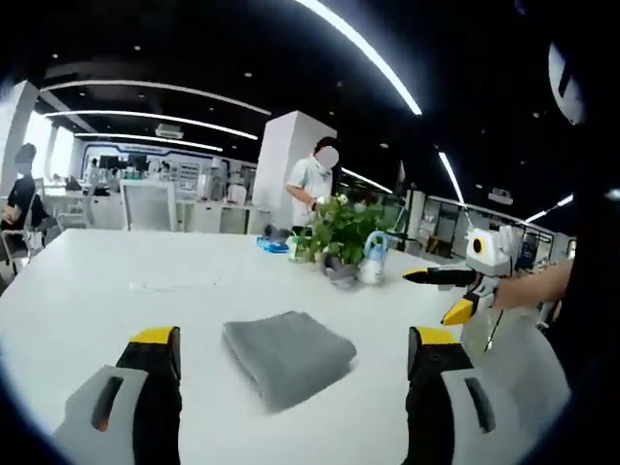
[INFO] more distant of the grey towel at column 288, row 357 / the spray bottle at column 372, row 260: the spray bottle
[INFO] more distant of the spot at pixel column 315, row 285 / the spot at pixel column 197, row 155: the spot at pixel column 197, row 155
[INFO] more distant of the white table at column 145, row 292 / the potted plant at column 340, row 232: the potted plant
